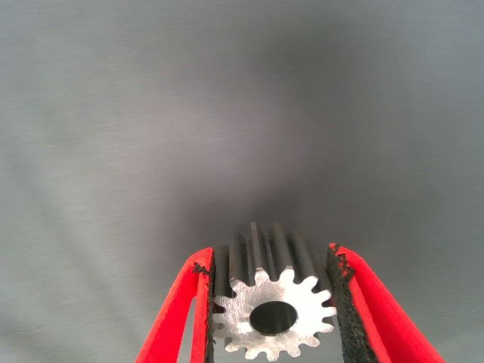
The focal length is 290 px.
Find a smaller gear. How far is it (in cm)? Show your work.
Pixel: (274, 306)
Opposite edges: (214, 289), (330, 295)
Apparent span = √((330 − 214)² + (295 − 289)²) = 116 px
True span ≈ 3.3 cm
Depth = focal length × true span ÷ apparent span = 290 × 3.3 ÷ 116 = 8.2 cm
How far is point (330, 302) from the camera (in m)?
0.09
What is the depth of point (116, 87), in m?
0.10
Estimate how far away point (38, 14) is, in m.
0.09
